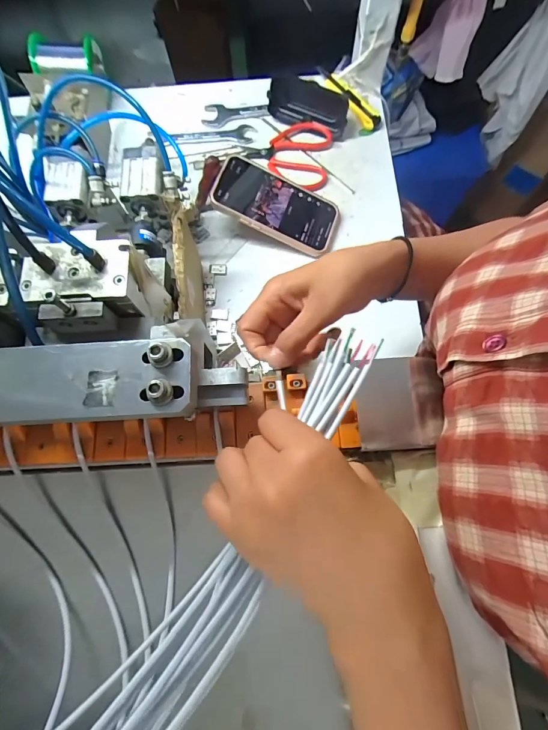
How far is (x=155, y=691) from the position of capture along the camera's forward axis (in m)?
0.182

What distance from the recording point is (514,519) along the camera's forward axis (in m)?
0.166

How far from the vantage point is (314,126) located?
1.574ft

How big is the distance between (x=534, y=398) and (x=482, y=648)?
157 millimetres

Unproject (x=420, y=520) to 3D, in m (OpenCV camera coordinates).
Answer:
(0.097, 0.103, 0.234)

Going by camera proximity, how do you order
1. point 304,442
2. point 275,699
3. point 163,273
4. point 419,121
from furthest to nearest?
point 419,121 > point 163,273 > point 275,699 > point 304,442

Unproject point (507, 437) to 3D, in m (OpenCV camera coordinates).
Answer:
(0.115, 0.036, 0.174)

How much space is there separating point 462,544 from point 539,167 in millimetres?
1153

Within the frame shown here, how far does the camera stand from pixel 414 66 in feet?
2.468

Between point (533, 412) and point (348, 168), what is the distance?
428mm

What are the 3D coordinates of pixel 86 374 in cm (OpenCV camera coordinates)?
(-9.8, 0.5, 18.5)

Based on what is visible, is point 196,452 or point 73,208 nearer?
point 196,452

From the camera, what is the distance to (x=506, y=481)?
0.173m

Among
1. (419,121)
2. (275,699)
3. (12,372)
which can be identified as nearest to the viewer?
(12,372)

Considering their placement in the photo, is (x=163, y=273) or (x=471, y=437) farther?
(x=163, y=273)

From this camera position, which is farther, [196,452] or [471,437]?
[196,452]

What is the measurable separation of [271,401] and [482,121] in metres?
1.048

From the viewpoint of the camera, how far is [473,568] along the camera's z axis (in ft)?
0.597

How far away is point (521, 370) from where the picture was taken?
17.7 cm

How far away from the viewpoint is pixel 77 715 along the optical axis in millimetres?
176

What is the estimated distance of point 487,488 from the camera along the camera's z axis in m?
0.181

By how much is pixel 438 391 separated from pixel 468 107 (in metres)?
0.965

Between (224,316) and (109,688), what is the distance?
0.326 meters
